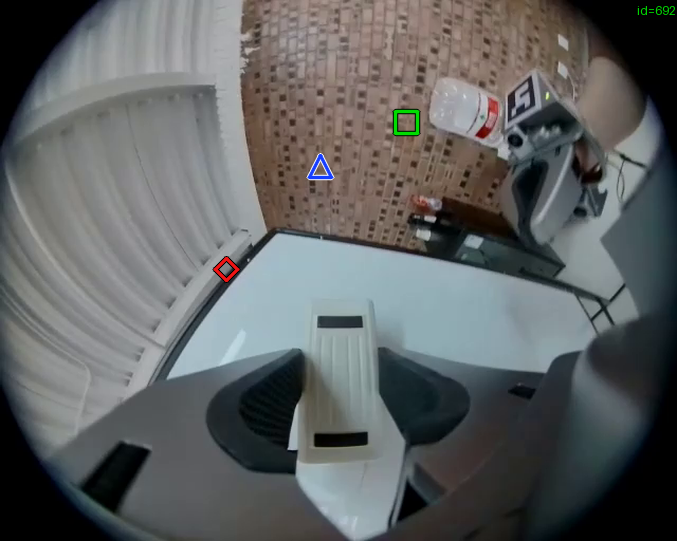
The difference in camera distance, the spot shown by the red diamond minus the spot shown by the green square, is 75.7 cm.
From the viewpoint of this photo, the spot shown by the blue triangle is 102.5 cm away.
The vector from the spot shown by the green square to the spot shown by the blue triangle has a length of 63.4 cm.
